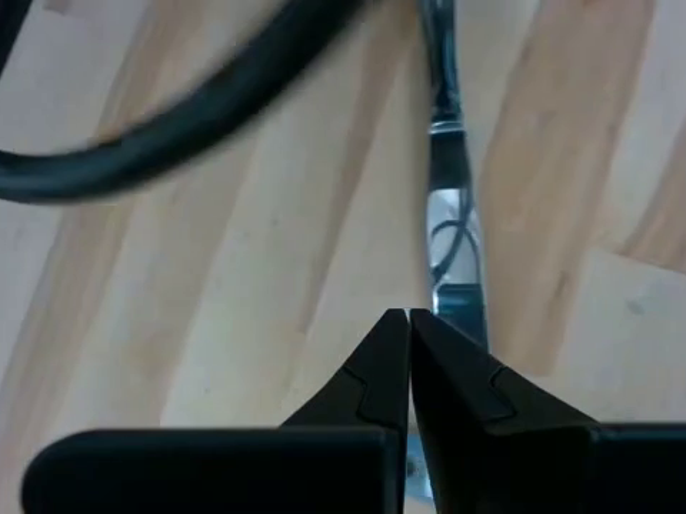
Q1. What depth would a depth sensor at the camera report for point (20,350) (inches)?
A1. I'd estimate 8.2 inches.

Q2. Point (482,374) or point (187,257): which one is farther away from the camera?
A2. I think point (187,257).

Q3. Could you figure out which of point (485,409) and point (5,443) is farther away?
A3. Point (5,443) sits farther back.

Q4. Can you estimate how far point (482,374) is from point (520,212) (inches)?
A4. My estimate is 4.2 inches.

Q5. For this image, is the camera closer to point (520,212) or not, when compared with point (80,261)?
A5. Yes.

